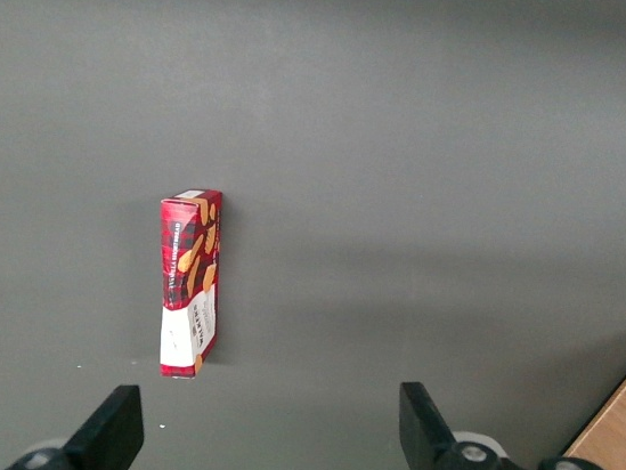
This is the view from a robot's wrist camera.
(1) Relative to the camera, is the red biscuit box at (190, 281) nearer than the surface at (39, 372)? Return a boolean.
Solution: true
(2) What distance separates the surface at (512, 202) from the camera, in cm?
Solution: That's 53.8 centimeters.
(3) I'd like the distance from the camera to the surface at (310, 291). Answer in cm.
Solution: It's 56.1 centimeters away.
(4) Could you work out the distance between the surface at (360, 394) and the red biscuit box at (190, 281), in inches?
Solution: Around 11.0 inches, point to point.
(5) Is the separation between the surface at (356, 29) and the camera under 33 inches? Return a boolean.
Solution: true
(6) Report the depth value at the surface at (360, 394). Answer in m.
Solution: The surface at (360, 394) sits about 0.598 meters away.
